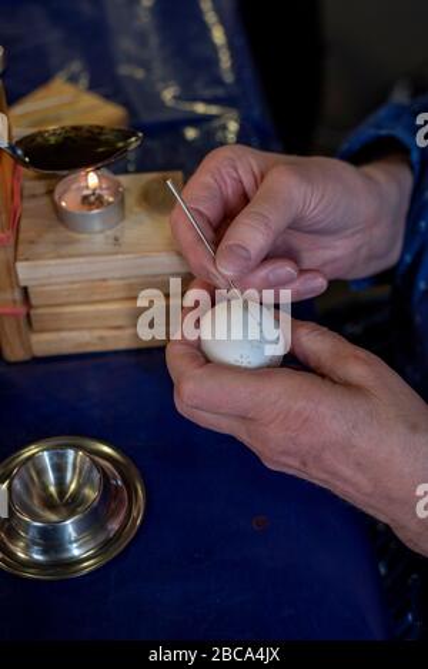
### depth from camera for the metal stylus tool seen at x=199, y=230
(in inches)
It's 25.1 inches away.

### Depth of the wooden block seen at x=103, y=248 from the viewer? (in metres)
The wooden block seen at x=103, y=248 sits about 0.664 metres away.

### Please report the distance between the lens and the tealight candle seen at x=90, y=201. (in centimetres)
67.7 centimetres.

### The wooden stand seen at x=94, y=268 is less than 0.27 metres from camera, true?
no

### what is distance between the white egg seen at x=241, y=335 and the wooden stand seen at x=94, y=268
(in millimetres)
99 millimetres

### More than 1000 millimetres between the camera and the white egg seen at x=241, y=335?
no

